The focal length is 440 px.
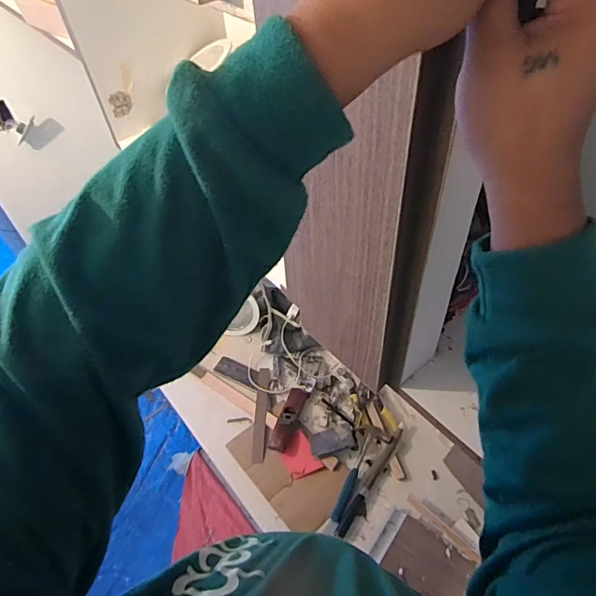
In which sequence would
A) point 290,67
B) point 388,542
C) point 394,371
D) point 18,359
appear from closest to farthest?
point 290,67 < point 18,359 < point 394,371 < point 388,542

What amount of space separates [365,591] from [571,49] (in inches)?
14.81

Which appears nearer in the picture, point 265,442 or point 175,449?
point 265,442

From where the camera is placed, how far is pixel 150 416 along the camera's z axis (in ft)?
7.270

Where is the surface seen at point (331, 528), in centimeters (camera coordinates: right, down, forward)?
(7.9, 54.2, 104.1)

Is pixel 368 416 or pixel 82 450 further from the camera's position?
pixel 368 416

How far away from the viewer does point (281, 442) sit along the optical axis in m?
1.138

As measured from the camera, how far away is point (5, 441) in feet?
0.701

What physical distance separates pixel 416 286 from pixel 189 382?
0.998 metres

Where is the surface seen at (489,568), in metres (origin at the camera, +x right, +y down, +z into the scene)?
(0.130, 0.184, 0.300)

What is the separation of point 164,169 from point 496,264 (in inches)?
7.58

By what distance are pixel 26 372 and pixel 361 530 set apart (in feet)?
3.279

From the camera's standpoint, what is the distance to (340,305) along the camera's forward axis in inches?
21.72

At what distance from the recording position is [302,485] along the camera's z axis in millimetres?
1107

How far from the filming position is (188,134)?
0.630 feet

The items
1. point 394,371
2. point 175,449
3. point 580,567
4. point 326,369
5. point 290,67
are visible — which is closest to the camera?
point 290,67

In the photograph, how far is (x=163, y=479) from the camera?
2.062 meters

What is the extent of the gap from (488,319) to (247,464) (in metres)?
1.008

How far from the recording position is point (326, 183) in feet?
1.418

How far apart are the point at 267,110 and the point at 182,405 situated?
1.185 m

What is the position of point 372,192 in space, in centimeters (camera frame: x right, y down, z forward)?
(6.6, -9.4, 39.2)

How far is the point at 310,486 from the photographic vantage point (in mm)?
1101

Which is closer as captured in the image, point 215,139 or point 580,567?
point 215,139
